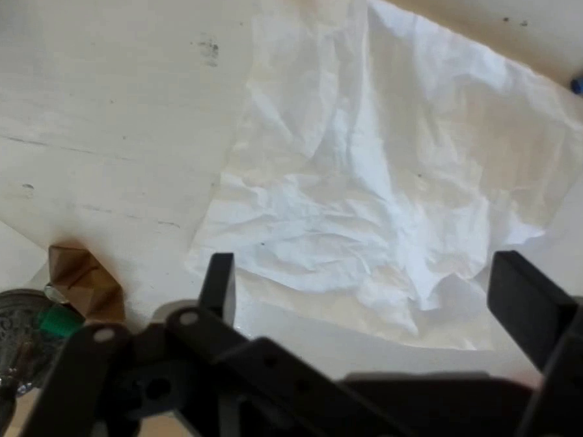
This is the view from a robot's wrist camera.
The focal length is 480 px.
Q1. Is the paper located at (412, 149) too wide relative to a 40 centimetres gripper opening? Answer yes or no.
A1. no

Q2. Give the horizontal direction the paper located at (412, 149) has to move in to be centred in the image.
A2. left

